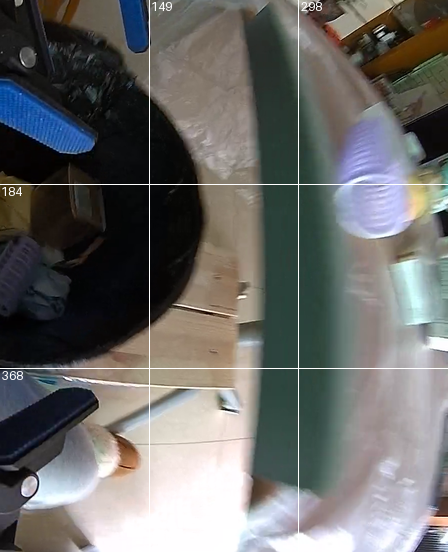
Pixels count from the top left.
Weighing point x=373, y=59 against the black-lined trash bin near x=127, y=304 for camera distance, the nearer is the black-lined trash bin near x=127, y=304.
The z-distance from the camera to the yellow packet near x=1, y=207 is 0.245 metres.
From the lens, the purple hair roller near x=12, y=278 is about 0.240 metres away.
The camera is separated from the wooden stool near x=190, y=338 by 0.480 metres.
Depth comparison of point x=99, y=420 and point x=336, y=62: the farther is point x=99, y=420.
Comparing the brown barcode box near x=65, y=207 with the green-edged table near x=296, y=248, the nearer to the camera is the green-edged table.
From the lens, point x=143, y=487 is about 0.777 metres away.
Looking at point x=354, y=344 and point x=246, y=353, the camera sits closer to point x=354, y=344.
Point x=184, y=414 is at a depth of 0.923 metres.
